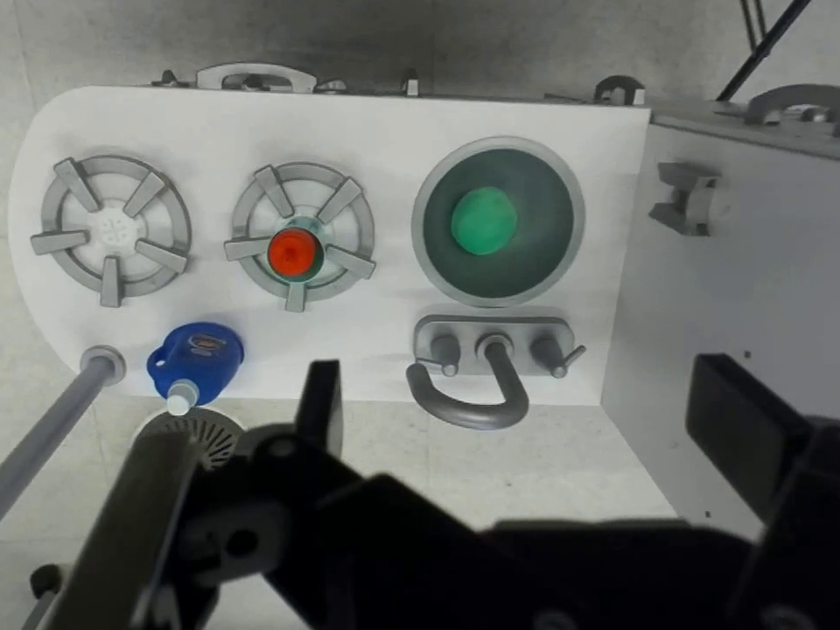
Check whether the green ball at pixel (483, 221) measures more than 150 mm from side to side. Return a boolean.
False

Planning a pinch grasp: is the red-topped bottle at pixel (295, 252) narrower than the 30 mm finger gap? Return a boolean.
False

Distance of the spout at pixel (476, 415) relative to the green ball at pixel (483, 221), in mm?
Approximately 205 mm

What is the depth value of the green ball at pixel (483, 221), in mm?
Approximately 613 mm

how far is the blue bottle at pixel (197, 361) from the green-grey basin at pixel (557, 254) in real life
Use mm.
Approximately 357 mm

